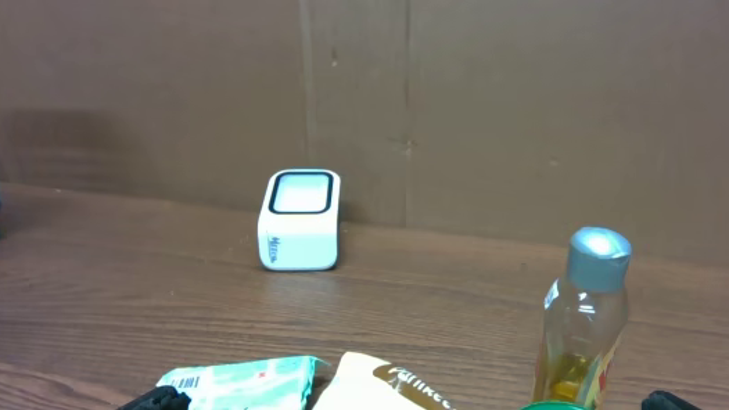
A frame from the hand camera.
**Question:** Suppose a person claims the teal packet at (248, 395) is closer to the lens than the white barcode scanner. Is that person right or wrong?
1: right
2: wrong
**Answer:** 1: right

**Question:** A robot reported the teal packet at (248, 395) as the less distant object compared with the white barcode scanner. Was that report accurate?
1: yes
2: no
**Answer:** 1: yes

